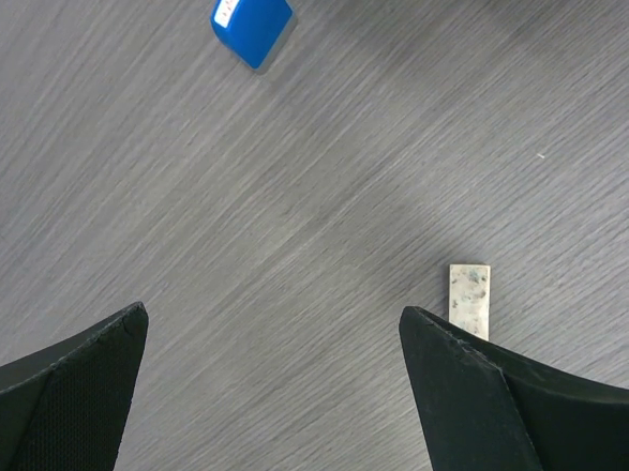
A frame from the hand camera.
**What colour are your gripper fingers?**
Black

**What distance lies between the blue cube at pixel <252, 27> and the tips of the gripper?**
183 mm in a straight line.

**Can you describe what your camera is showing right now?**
Two gripper fingers reach in from the bottom over a grey wood-grain surface, with a speckled off-white block by the right finger and a blue object with a white patch at the top edge.

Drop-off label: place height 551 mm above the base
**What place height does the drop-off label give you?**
551 mm

**Forward gap along the gripper's axis between gripper tips and the beige eraser at pixel <469, 300>?**
Around 44 mm forward.

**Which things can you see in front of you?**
A blue object, a speckled off-white block, a grey surface and gripper fingers

